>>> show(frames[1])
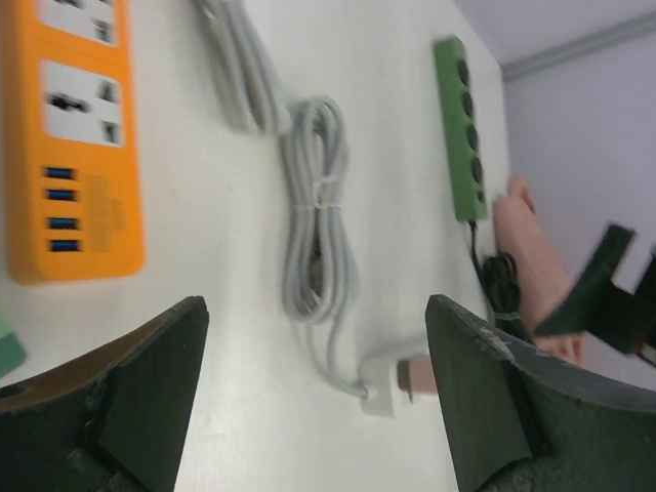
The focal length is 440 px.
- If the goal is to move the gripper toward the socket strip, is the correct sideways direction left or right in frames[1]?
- left
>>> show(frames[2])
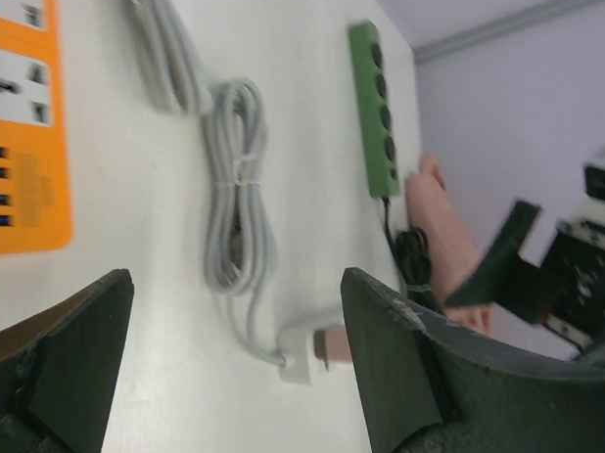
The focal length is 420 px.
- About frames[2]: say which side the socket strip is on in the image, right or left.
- left
